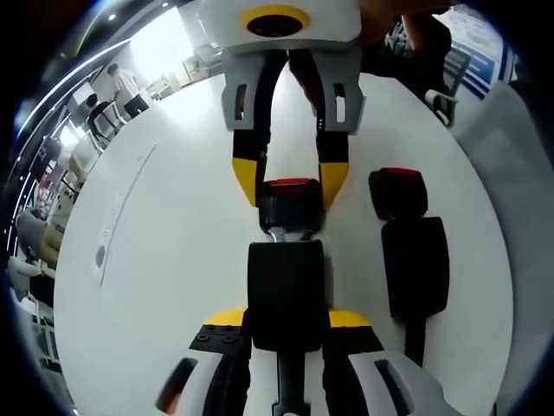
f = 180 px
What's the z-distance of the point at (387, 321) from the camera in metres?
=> 0.109
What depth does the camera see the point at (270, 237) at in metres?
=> 0.154
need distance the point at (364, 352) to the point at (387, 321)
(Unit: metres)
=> 0.073
